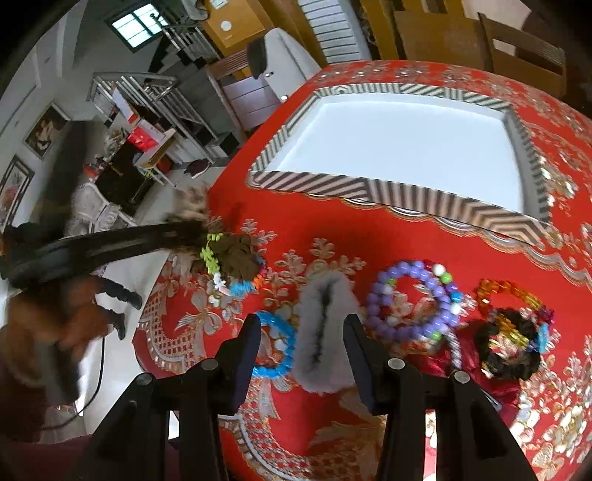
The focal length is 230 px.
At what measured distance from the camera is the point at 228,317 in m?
0.226

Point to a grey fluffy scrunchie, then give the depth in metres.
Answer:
(322, 333), 0.135 metres

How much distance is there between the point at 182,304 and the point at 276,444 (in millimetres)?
201

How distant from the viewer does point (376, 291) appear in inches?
6.58

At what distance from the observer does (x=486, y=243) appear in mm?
151

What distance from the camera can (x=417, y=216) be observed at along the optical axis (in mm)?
190

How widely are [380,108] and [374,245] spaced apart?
0.799 feet

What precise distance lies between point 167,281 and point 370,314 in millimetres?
282

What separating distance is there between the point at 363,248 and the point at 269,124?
0.343 meters

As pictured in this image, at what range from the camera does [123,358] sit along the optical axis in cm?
145.6

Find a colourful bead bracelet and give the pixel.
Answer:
[242, 288]

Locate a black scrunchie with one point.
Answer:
(514,344)

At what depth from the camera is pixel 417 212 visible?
0.631 feet

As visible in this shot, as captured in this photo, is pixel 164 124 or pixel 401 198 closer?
pixel 401 198

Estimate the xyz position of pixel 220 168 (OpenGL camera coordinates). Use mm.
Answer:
(-739, 892, -1944)

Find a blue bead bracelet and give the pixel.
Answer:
(276, 348)

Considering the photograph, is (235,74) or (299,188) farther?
(235,74)

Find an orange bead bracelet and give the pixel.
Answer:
(508,289)

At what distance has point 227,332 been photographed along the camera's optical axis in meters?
0.218

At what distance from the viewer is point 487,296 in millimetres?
133

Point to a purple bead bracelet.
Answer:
(414, 300)

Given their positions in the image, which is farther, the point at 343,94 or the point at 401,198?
the point at 343,94

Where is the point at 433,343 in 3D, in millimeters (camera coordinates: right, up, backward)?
(101, -61, -142)
